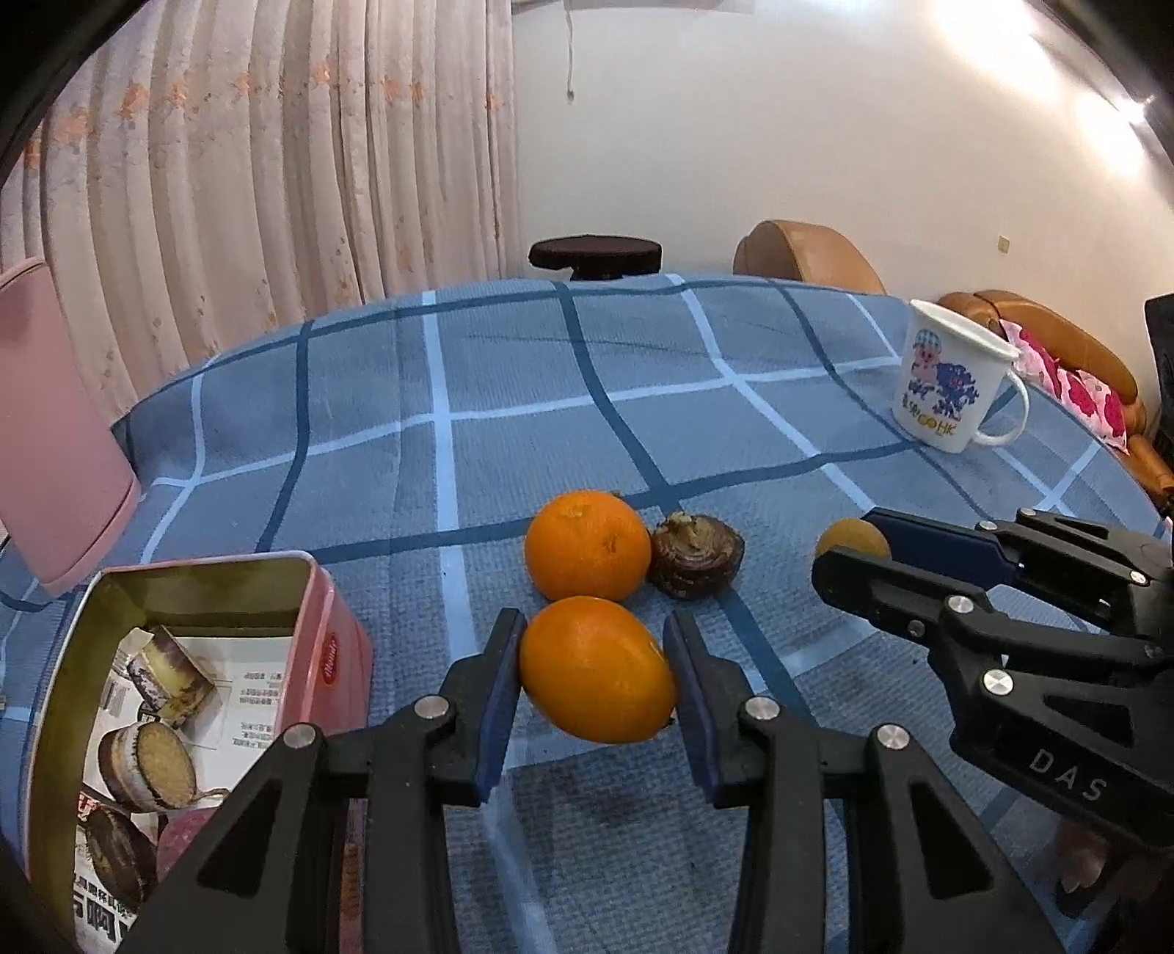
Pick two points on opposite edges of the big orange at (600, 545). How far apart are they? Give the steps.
Physical size ≈ 4.6 cm
Endpoints: (524, 545), (651, 545)
Apparent size = 651 - 524 = 127 px
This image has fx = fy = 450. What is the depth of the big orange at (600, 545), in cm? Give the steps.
Depth = focal length × physical size / apparent size = 450 × 4.6 / 127 = 16.3 cm
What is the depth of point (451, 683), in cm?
8.7
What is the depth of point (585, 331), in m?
0.320
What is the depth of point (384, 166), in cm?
106.7
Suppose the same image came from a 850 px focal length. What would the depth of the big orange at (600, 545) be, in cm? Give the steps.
Depth = focal length × physical size / apparent size = 850 × 4.6 / 127 = 30.8 cm
